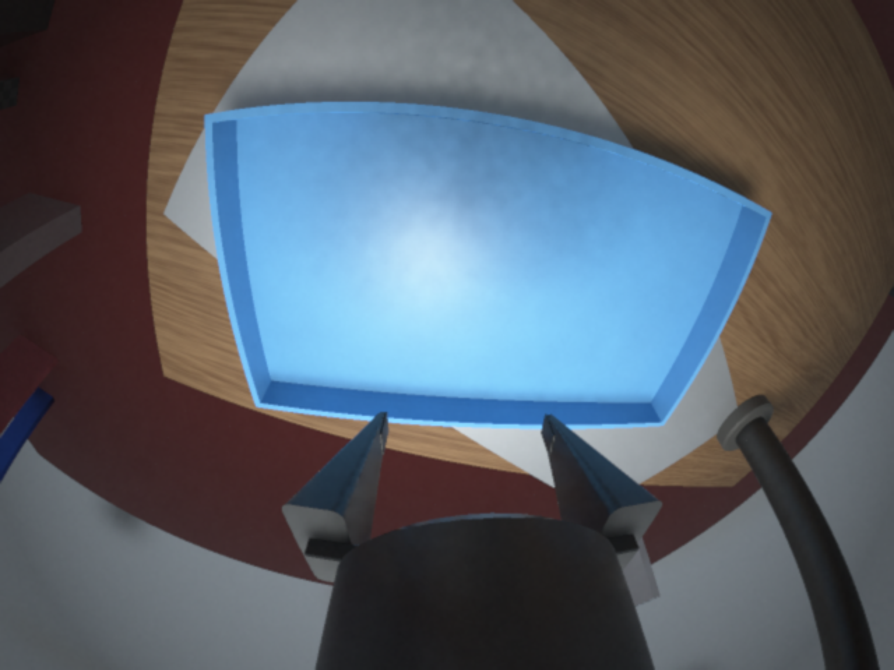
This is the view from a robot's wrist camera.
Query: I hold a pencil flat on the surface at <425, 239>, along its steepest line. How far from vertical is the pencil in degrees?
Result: Approximately 90°
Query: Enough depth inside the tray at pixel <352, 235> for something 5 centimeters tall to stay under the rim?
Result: No
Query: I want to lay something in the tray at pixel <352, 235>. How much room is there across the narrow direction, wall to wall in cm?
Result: Approximately 20 centimeters
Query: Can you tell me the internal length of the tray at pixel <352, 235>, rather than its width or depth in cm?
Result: Approximately 34 centimeters
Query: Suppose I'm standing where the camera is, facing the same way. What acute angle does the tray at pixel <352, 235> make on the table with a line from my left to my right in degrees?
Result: Approximately 7°
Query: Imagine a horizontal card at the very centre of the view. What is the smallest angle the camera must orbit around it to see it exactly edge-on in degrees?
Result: Approximately 55°
